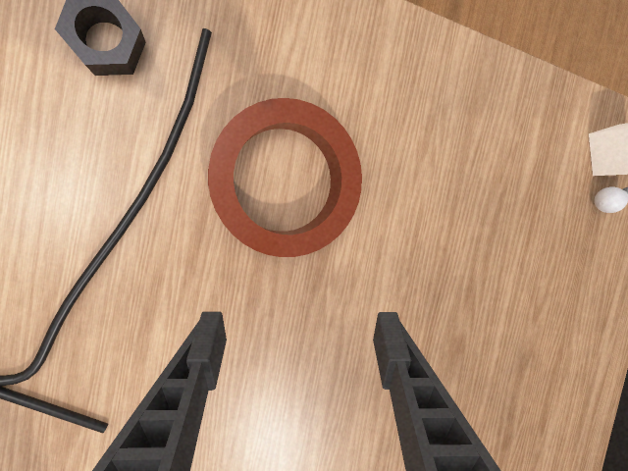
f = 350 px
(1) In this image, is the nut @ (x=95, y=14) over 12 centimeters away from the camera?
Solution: yes
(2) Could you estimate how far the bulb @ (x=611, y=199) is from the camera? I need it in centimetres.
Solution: 34.0 centimeters
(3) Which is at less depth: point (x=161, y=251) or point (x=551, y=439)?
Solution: point (x=161, y=251)
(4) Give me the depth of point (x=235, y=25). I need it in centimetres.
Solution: 24.3 centimeters
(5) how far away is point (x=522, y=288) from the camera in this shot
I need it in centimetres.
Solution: 34.7 centimeters
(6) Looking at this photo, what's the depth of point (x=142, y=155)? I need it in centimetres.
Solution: 23.5 centimeters
